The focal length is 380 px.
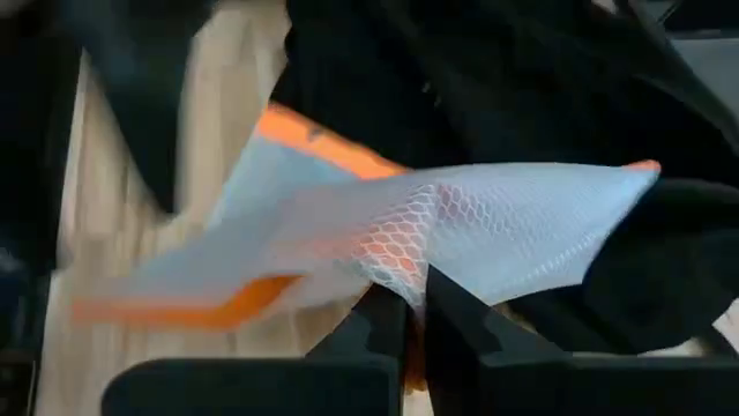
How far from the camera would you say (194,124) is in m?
0.389

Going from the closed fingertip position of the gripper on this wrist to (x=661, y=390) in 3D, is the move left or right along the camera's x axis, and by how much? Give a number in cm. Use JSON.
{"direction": "right", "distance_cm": 1.7}

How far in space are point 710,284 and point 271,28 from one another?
51.0 cm

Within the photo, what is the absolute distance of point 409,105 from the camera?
38.2cm

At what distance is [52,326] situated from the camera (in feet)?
0.955

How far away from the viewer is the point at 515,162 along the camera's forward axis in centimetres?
35.4

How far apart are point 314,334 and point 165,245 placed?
0.155m

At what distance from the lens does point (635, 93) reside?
1.242 feet

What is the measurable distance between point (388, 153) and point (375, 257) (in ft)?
0.916

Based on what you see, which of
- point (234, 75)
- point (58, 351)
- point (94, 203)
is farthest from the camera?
point (234, 75)

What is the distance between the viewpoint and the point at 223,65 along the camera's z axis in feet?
1.405

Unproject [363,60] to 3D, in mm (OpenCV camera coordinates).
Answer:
(-7, -162, 404)

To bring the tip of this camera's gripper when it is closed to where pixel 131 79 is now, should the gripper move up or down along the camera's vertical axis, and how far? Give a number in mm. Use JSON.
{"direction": "up", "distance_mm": 54}

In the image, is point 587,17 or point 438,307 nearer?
point 438,307

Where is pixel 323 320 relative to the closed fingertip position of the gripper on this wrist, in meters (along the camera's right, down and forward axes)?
(-0.049, 0.075, 0.208)

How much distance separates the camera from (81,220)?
0.332 m

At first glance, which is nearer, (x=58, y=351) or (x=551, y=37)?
(x=58, y=351)

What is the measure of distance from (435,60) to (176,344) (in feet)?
1.180

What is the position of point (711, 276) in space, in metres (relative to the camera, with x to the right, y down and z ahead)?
(0.261, 0.051, 0.283)

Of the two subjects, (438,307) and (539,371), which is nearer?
(539,371)

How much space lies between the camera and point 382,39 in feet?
1.345

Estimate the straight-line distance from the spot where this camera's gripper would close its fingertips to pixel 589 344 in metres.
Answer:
0.249

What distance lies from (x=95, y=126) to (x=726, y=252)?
1.874 feet

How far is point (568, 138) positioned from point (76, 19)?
1.284ft

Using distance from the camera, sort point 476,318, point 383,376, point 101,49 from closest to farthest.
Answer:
point 383,376, point 476,318, point 101,49

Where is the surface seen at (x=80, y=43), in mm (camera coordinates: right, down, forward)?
(-77, -44, 98)

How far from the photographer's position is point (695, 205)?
0.962 feet
